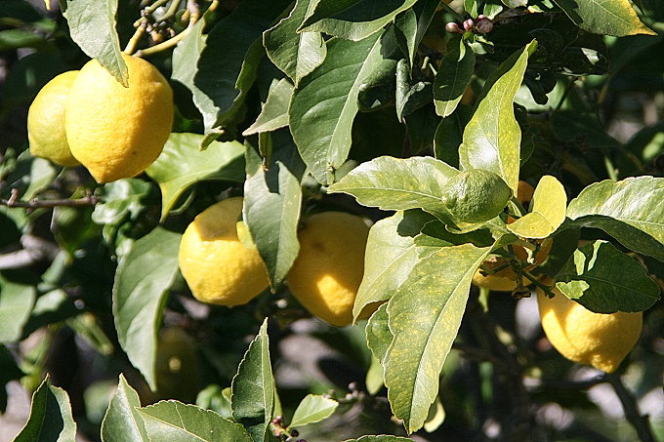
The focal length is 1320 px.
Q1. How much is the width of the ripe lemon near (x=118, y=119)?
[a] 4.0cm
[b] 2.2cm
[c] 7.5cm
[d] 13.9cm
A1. c

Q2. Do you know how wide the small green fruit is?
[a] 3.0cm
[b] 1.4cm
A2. a

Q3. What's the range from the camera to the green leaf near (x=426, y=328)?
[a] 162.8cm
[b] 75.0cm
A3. b

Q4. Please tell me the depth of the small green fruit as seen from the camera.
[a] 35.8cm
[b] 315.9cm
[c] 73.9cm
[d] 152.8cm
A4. c

